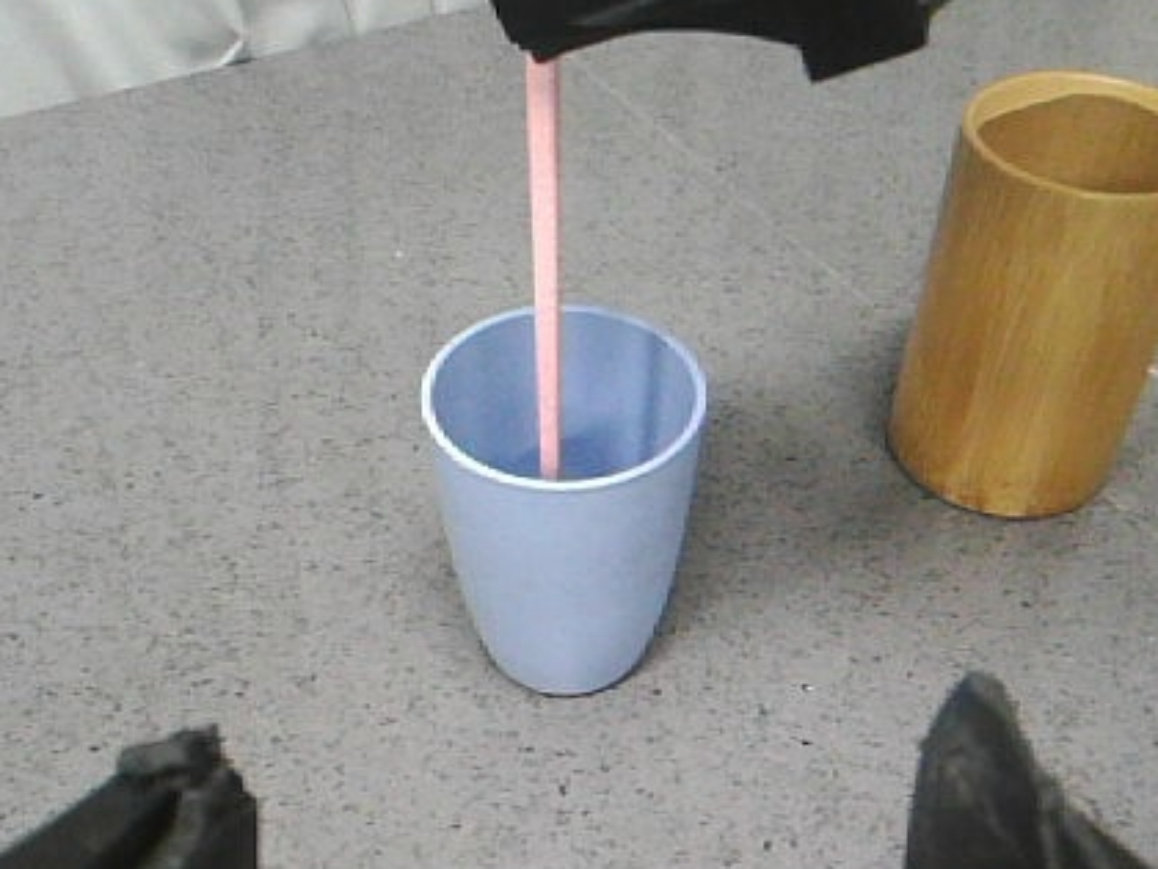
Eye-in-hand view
Let me know whether the blue cup at pixel (563, 564) exceeds 12 cm in width.
A: Yes
B: No

B: No

How long is the blue cup at pixel (563, 564) physically?
A: 8.2 cm
B: 16.5 cm
C: 5.8 cm
D: 11.6 cm

D: 11.6 cm

